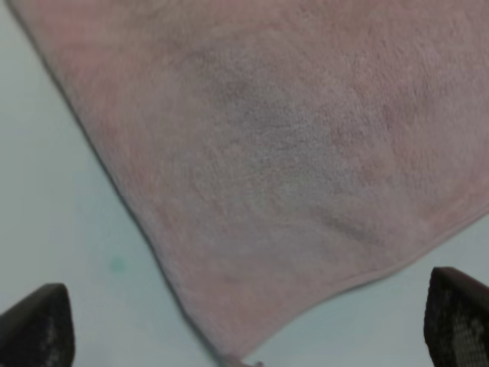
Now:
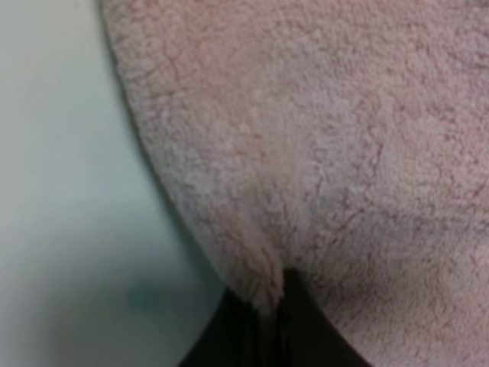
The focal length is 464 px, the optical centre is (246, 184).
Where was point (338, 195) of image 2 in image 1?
[171, 190]
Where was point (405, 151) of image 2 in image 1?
[190, 164]
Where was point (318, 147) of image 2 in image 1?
[157, 175]
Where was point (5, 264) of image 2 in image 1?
[47, 267]
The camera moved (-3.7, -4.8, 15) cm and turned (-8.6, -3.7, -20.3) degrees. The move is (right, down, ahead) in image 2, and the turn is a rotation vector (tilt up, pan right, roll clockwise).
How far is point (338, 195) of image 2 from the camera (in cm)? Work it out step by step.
Match in image 1: (171, 190)
Lens distortion: small
Corrected for the turn = (171, 190) rotated by (8.6, 3.7, 20.3) degrees = (215, 100)
Disparity in x = 215 - 338 = -123 px
Pixels from centre = 215 - 246 = -31 px
Depth = (focal length × move right - pixels from centre × move ahead) / disparity = (464 × (-3.7) - (-31) × 15) / (-123) = (-1716.8 - (-465)) / (-123) = -1251.8 / (-123) = 10.2 cm
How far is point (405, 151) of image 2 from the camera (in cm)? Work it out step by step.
Match in image 1: (190, 164)
Lens distortion: small
Corrected for the turn = (190, 164) rotated by (8.6, 3.7, 20.3) degrees = (242, 82)
Disparity in x = 242 - 405 = -163 px
Pixels from centre = 242 - 246 = -4 px
Depth = (focal length × move right - pixels from centre × move ahead) / disparity = (464 × (-3.7) - (-4) × 15) / (-163) = (-1716.8 - (-60)) / (-163) = -1656.8 / (-163) = 10.2 cm
